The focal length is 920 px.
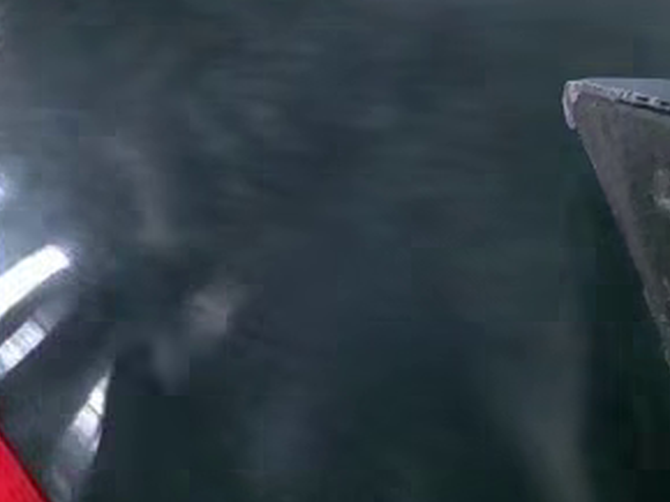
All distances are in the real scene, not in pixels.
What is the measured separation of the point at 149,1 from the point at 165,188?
0.032 meters

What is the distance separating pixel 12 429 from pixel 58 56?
6.1 cm

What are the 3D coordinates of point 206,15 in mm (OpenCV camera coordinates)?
(-21, -38, 145)

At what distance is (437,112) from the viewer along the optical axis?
13.1cm

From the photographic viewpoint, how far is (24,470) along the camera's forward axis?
0.124 m

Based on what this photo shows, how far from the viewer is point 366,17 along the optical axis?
0.140 m

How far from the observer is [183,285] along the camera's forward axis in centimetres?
13.8

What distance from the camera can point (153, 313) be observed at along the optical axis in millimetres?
138

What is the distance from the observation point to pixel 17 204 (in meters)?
0.143

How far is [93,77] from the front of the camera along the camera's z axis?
14.6cm

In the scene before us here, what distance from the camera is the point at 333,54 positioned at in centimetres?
13.9

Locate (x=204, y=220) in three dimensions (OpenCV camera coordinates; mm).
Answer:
(-20, -5, 140)

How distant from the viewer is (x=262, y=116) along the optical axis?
5.45 inches

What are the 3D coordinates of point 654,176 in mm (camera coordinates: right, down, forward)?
(30, -7, 91)
